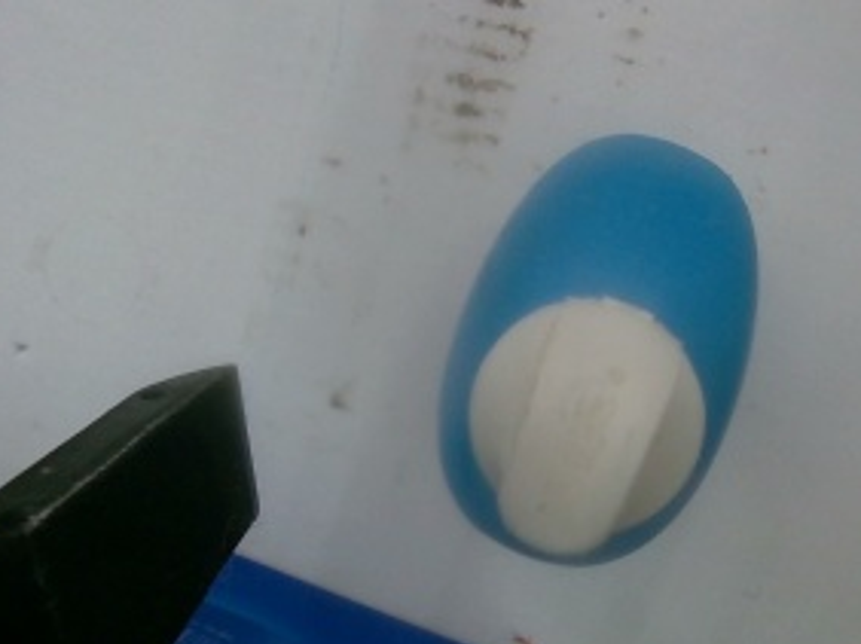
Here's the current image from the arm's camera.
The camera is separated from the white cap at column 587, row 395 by 86 mm.
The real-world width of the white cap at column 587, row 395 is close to 33 mm.
